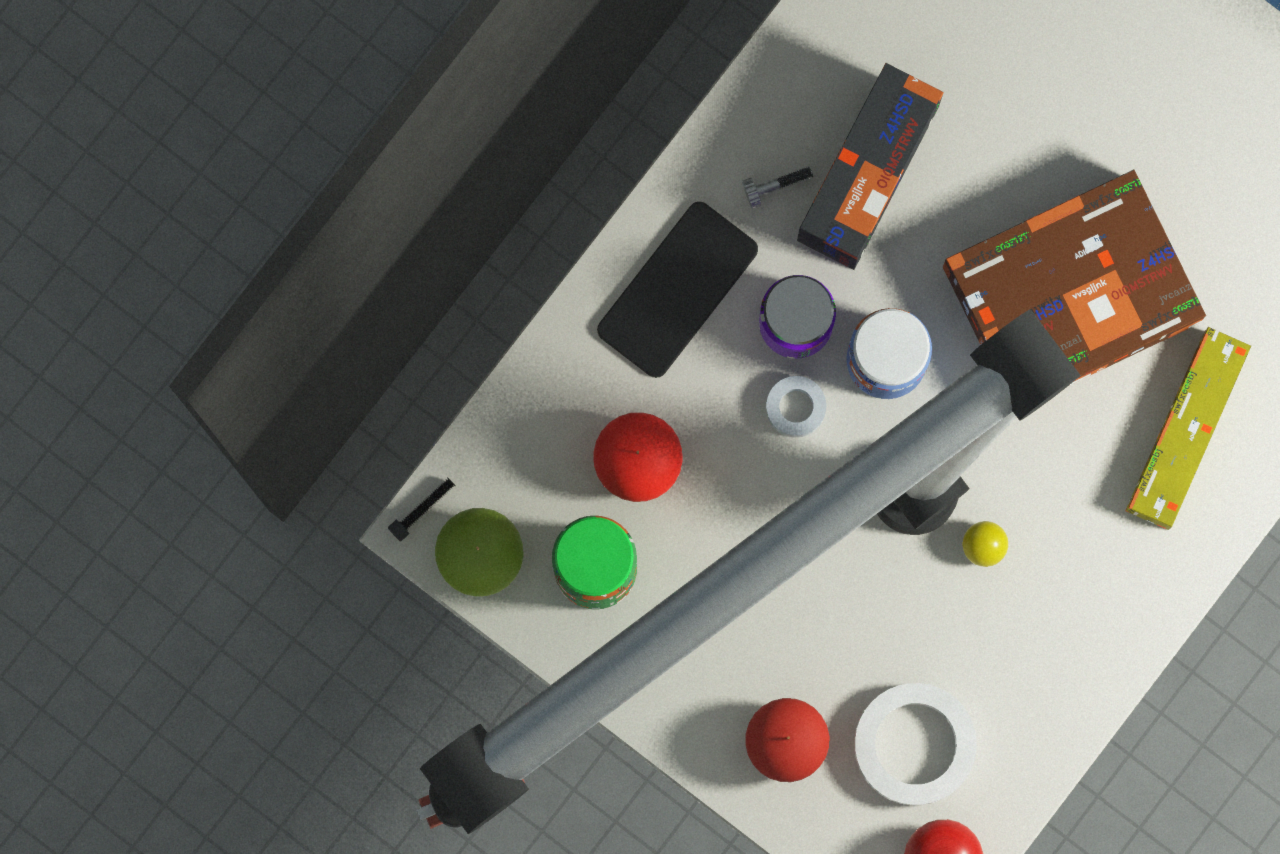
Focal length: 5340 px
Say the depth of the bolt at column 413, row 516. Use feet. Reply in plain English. Depth: 16.4 feet.
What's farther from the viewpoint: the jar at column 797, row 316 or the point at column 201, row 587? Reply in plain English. Probably the point at column 201, row 587.
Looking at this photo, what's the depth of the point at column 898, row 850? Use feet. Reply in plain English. Looks like 16.3 feet.
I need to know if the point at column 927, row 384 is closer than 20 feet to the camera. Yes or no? yes
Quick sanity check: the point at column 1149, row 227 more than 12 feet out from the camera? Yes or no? yes
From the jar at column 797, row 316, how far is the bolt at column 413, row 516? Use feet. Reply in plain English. 1.3 feet
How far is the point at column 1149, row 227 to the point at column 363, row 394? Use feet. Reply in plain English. About 3.3 feet.
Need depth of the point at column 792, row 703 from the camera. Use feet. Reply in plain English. The point at column 792, row 703 sits about 16.2 feet away.
